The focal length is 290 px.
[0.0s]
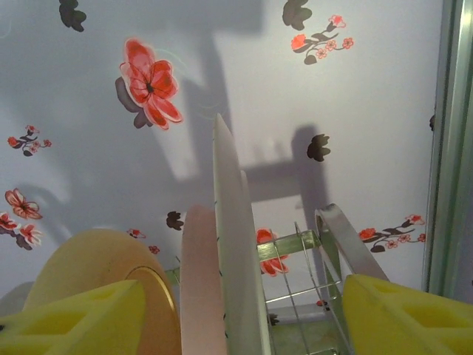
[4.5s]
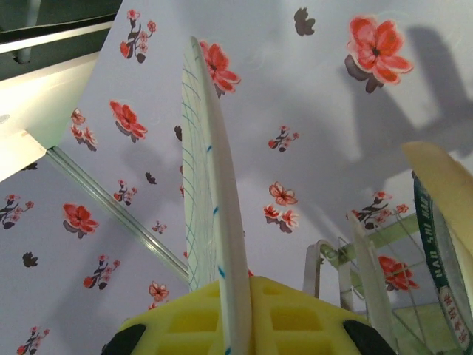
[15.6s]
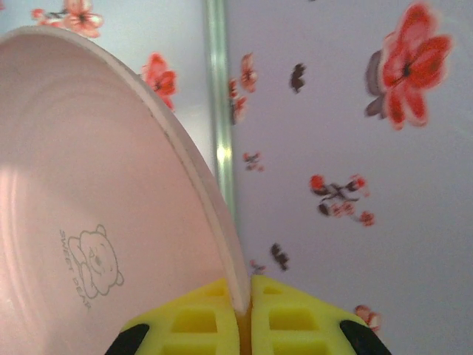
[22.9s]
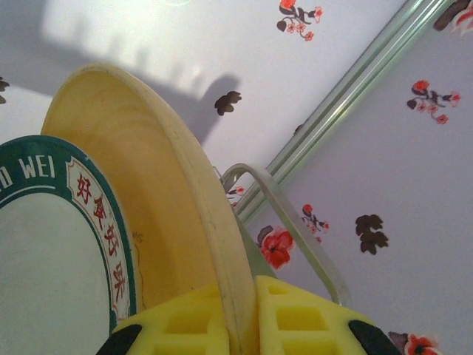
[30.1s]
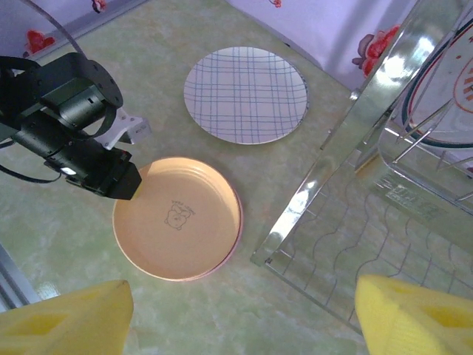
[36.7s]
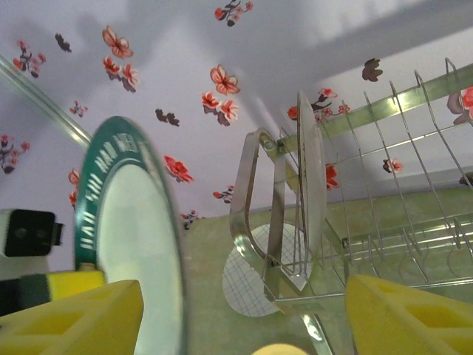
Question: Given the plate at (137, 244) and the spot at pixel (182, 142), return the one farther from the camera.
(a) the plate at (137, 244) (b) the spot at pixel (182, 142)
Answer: b

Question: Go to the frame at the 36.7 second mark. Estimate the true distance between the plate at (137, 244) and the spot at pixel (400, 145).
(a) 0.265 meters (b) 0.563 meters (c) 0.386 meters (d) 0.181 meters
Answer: b

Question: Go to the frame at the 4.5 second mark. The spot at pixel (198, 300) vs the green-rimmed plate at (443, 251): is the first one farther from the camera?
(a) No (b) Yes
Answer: a

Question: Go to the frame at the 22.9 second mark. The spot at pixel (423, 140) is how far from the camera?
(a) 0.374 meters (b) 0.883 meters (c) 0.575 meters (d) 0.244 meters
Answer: a

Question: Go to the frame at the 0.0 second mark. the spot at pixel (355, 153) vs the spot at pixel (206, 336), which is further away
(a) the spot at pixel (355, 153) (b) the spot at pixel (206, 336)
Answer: a

